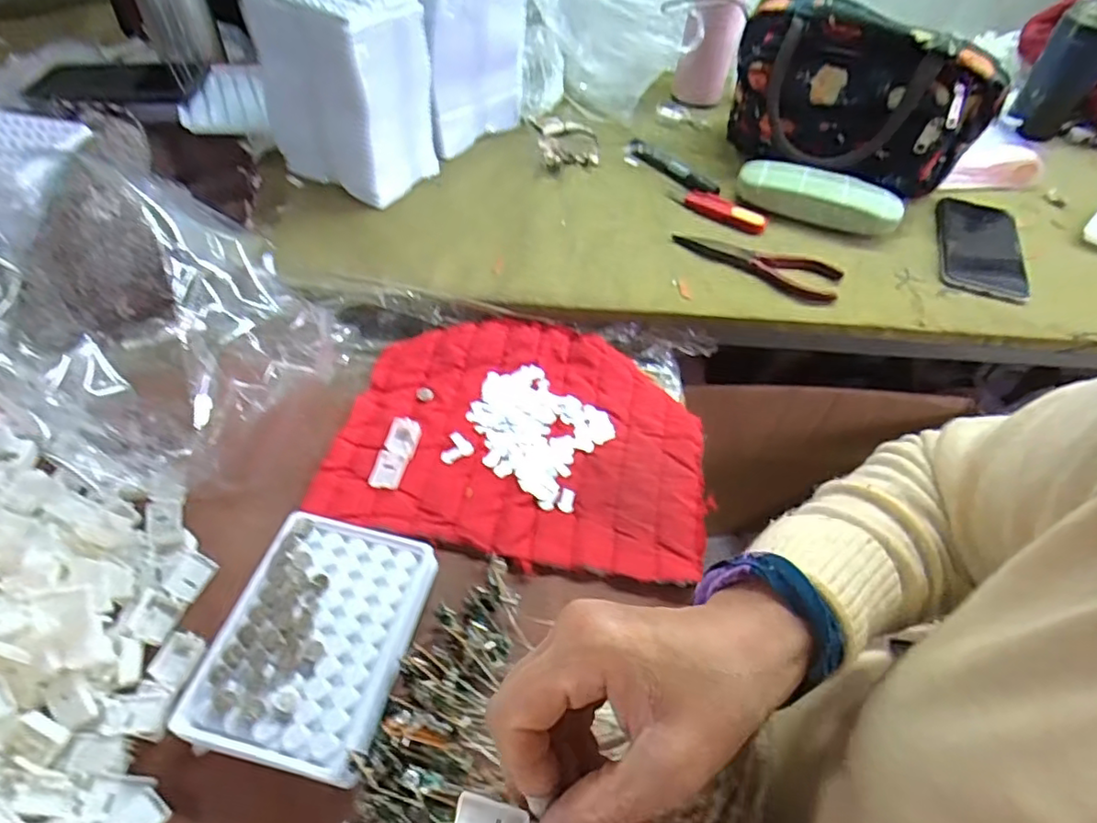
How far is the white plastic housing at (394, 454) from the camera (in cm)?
43.9
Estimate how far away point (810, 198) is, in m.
0.594
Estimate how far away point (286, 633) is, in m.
0.336
